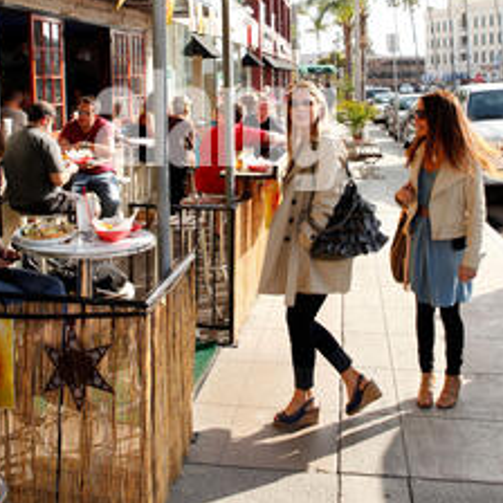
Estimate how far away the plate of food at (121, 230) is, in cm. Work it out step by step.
Endpoints: (93, 227), (142, 229)
Physical size: about 30.1 cm
Apparent size = sqrt((142 - 93)^2 + (229 - 227)^2) = 49 px
Focal length: about 740 px
Depth = focal length * physical size / apparent size = 740 * 30.1 / 49 = 454.6 cm
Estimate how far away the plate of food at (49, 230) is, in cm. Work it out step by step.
Endpoints: (18, 230), (75, 229)
Physical size: about 37.1 cm
Apparent size = sqrt((75 - 18)^2 + (230 - 229)^2) = 57 px
Depth = focal length * physical size / apparent size = 740 * 37.1 / 57 = 481.6 cm
